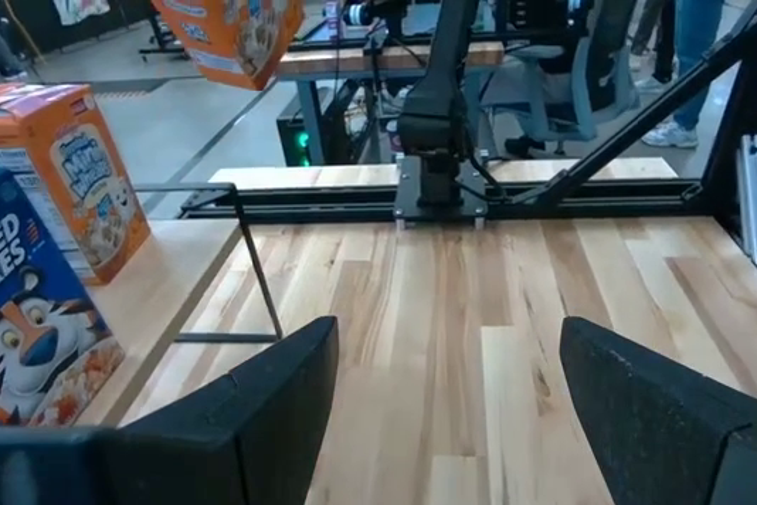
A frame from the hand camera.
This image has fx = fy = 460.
Prompt: How much does the wrist need to advance for the fingertips to be even with the blue box at (40,353)? A rough figure will do.
Response: Ignoring sideways offset, the blue box at (40,353) is ahead of the fingertips along the tool axis by 0.09 m.

Prompt: Which way is the blue box at (40,353), left or right of the gripper jaws?
Response: In the photo, the blue box at (40,353) is found to the left of the gripper.

Prompt: left or right of the jaws: the orange box at (31,126)
Response: Relative to the end effector, the orange box at (31,126) falls on the left.

Prompt: how far is the orange box at (31,126) in front of gripper along the direction its pointing
A rough figure will do.
Response: Ignoring sideways offset, the orange box at (31,126) is ahead of the fingertips along the tool axis by 0.18 m.

